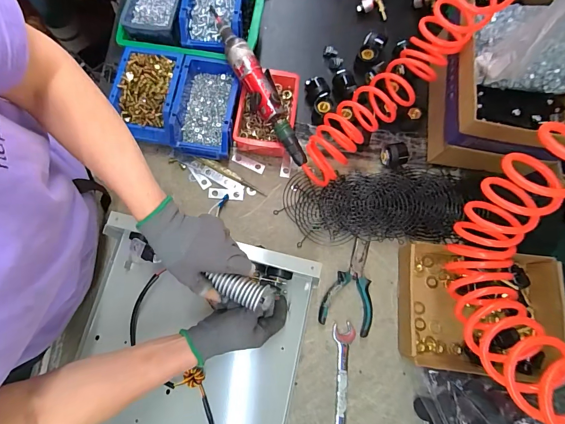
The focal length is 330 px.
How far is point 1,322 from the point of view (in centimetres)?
23.8

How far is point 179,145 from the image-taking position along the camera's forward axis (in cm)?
55.3

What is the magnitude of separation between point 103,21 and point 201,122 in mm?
917

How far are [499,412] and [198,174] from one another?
55.3cm

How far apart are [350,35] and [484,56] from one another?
0.841 ft

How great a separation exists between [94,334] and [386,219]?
1.645ft

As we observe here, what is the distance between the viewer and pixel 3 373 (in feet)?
0.85

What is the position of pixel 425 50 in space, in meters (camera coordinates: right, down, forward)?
(0.225, -0.257, 0.554)

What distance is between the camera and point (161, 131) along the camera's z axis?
1.817ft

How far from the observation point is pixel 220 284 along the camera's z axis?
40.8cm

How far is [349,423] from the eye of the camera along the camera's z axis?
0.51m

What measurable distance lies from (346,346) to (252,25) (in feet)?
1.86

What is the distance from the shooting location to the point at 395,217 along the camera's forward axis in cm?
57.8

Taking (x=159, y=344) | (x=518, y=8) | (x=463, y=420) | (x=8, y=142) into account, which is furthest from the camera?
(x=518, y=8)

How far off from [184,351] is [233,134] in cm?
33.7

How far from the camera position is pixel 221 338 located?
43.7 centimetres

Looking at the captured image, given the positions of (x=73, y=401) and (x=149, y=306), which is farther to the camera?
(x=149, y=306)

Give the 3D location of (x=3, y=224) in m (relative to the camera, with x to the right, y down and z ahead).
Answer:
(-0.206, 0.009, 0.226)

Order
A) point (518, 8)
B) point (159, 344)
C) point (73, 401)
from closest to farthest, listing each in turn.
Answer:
point (73, 401) < point (159, 344) < point (518, 8)

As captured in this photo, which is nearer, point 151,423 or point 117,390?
point 117,390

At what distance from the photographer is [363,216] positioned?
57.8cm

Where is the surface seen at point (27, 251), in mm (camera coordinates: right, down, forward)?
(-210, 32, 254)
